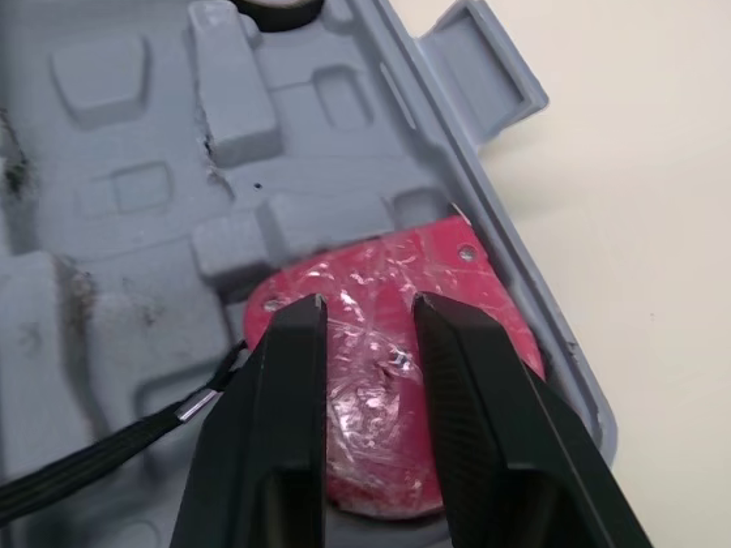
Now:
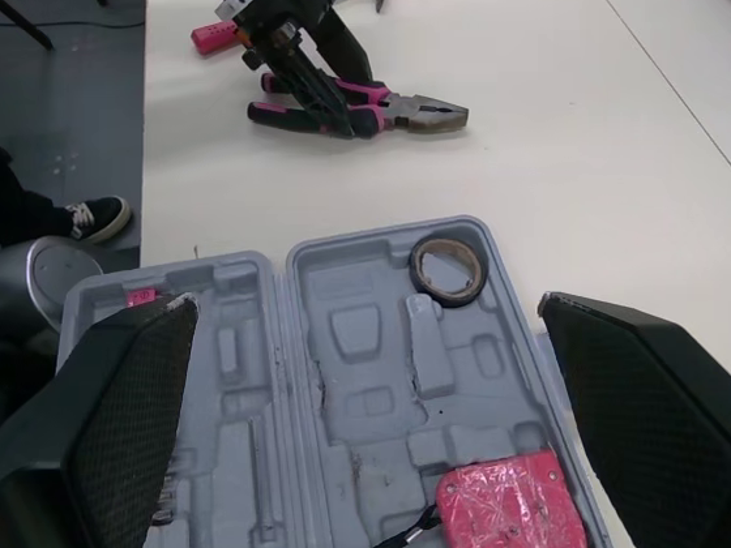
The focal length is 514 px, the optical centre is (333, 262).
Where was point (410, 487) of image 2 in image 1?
[199, 321]
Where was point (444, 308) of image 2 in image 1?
[262, 31]
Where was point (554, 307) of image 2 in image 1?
on the gripper
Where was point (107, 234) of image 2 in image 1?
out of view
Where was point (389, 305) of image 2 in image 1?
[166, 36]
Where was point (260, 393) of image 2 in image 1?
out of view
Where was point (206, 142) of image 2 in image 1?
out of view
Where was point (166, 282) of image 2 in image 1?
out of view
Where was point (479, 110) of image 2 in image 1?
out of view
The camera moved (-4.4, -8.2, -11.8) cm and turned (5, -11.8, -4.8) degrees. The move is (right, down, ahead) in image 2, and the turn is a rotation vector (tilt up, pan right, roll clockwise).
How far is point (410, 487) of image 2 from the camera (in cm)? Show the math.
Same point in image 1: (199, 321)
Lens distortion: small
Corrected for the turn = (199, 321) rotated by (-5, 11.8, 4.8) degrees = (301, 358)
Disparity in y = 358 - 487 = -129 px
Pixels from centre = 358 - 262 = 96 px
Depth = (focal length · move down - pixels from centre · move ahead) / disparity = (514 · (-8.2) - 96 · (-11.8)) / (-129) = (-4214.8 - (-1132.8)) / (-129) = -3082 / (-129) = 23.9 cm
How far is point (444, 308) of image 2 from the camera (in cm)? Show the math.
Same point in image 1: (262, 31)
Lens distortion: small
Corrected for the turn = (262, 31) rotated by (-5, 11.8, 4.8) degrees = (386, 83)
Disparity in y = 83 - 308 = -225 px
Pixels from centre = 83 - 262 = -179 px
Depth = (focal length · move down - pixels from centre · move ahead) / disparity = (514 · (-8.2) - (-179) · (-11.8)) / (-225) = (-4214.8 - 2112.2) / (-225) = -6327 / (-225) = 28.1 cm
